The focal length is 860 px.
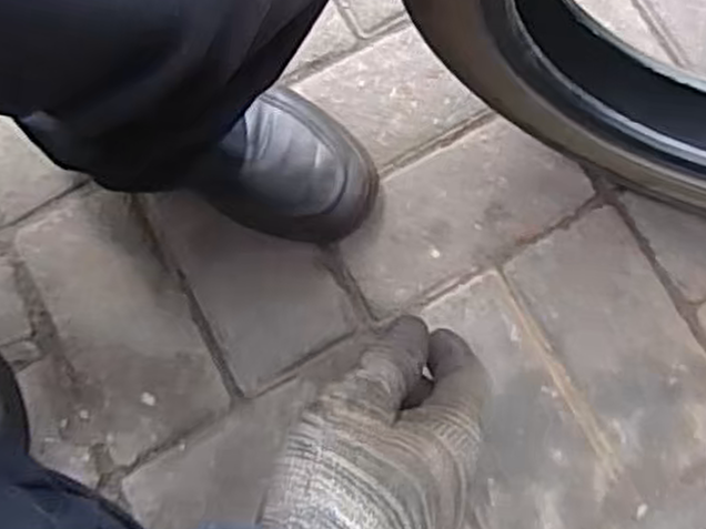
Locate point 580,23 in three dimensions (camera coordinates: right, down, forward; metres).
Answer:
(0.144, -0.153, 0.519)

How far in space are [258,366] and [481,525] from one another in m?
0.192

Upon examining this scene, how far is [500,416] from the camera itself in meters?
0.607

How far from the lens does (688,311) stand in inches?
23.42

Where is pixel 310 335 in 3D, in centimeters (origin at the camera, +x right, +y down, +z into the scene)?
(-2.7, 4.9, 64.3)

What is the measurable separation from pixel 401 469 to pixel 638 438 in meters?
0.311

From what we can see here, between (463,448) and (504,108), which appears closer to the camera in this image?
(463,448)

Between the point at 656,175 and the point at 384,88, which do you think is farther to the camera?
the point at 384,88

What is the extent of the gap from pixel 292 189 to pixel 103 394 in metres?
0.202

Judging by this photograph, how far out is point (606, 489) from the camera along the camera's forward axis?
58.9cm

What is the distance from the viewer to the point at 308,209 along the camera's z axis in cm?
61.8

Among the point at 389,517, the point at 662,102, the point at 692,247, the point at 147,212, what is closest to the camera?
the point at 389,517

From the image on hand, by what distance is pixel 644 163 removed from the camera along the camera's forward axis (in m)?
0.548

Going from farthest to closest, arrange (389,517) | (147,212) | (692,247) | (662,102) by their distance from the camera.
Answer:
(147,212) > (692,247) > (662,102) > (389,517)

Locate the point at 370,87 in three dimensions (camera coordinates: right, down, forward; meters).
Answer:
(0.015, -0.138, 0.659)

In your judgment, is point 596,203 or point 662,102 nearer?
point 662,102

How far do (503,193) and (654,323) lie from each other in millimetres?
144

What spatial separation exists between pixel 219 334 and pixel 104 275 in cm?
9.7

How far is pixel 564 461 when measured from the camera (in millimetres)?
596

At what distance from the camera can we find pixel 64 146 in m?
0.540

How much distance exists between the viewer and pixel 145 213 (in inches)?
26.70

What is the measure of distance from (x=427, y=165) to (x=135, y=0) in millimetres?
418

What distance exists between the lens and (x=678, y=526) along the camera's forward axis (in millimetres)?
575
